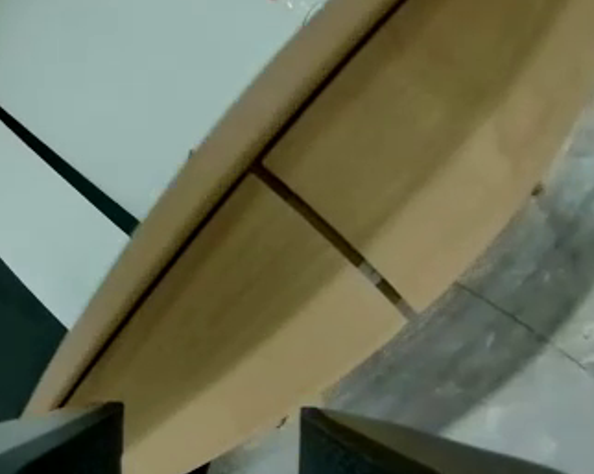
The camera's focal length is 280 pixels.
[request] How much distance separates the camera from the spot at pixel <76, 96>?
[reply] Around 89.3 cm
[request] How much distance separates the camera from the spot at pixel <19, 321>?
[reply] Around 48.7 cm
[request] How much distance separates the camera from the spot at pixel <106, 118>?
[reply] Around 93.5 cm
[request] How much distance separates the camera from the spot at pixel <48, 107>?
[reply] Around 88.0 cm
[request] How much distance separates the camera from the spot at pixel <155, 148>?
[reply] Around 98.9 cm
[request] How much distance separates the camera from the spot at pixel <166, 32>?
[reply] Around 88.9 cm
